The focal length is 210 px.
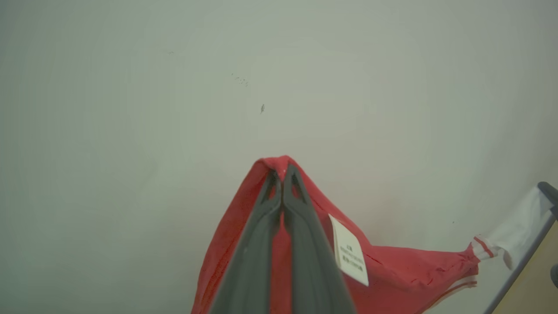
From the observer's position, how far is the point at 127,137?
0.655ft

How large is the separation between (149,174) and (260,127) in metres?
0.131

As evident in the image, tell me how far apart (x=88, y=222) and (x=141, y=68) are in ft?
0.541

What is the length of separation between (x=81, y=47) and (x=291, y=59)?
0.686ft

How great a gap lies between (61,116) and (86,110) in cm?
2.1

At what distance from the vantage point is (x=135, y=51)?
183 mm

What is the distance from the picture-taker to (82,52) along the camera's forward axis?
0.549ft

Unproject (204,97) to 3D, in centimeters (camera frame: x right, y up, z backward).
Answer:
(-7.8, 7.2, -21.8)

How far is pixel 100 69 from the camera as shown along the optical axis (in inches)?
6.92

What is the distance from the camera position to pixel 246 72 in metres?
0.227

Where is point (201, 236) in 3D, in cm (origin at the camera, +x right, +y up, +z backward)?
(-9.9, -8.8, -26.3)

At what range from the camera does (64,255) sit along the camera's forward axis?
0.206 meters

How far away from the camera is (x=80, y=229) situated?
20.6 centimetres

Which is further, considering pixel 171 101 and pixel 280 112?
pixel 280 112

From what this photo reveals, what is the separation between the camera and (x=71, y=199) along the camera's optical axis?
195 mm

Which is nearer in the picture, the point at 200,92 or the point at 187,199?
the point at 200,92

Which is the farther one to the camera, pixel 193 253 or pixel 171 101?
pixel 193 253
